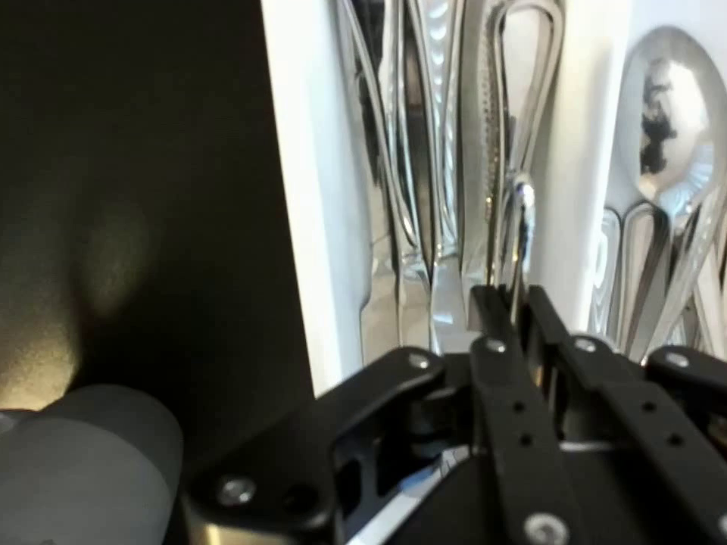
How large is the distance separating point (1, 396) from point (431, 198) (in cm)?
23.6

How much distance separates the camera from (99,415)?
25.2 cm

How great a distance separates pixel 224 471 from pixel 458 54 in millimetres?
148

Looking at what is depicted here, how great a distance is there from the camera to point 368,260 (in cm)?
22.5

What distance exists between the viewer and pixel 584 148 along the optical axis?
0.17 meters

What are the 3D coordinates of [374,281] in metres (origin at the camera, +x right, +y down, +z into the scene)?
(0.005, 0.004, 0.229)

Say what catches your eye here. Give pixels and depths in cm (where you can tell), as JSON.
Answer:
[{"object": "thin silver utensil", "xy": [523, 216]}, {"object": "white cutlery tray", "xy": [310, 228], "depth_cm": 18.4}]

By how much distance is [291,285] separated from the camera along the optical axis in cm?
24.8

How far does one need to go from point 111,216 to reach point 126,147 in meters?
0.03

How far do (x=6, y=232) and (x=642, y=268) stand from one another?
26.5 cm

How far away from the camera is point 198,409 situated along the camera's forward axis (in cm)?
28.3

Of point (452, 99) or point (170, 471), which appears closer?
point (452, 99)

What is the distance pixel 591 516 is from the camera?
78 millimetres

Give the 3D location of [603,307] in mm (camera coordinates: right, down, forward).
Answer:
(100, 15, 224)

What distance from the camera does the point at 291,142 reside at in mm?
176

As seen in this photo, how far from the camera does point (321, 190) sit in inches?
7.18

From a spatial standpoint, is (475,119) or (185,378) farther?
(185,378)

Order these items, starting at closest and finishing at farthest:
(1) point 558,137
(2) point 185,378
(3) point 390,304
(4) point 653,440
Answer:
(4) point 653,440 → (1) point 558,137 → (3) point 390,304 → (2) point 185,378
